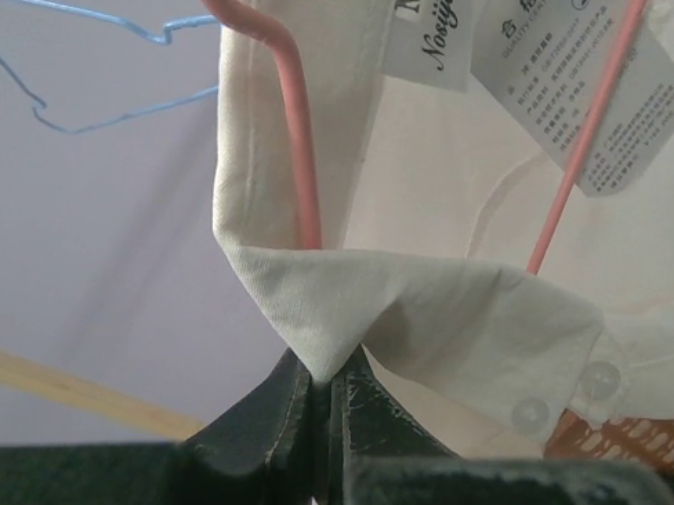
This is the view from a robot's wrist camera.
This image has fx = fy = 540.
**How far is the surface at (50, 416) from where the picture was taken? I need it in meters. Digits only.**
0.701

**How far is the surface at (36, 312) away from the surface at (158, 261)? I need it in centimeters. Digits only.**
15.1

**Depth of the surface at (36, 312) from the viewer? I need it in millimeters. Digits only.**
649

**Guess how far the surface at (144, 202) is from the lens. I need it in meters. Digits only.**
0.647

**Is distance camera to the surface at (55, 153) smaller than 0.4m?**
Nope

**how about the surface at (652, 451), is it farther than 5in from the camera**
Yep

